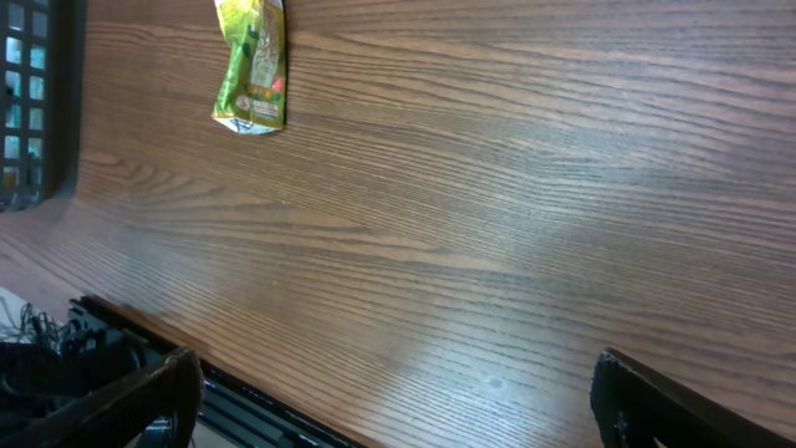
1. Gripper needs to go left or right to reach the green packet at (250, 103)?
left
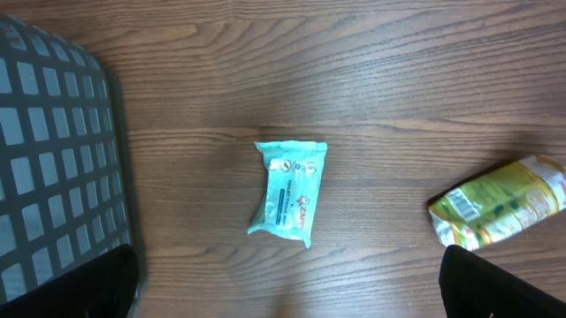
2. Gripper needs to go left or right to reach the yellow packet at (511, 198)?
right
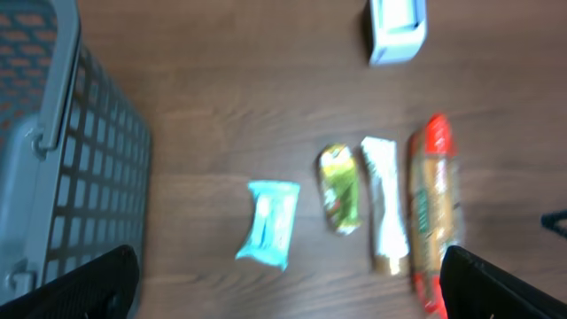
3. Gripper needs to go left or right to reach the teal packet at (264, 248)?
left
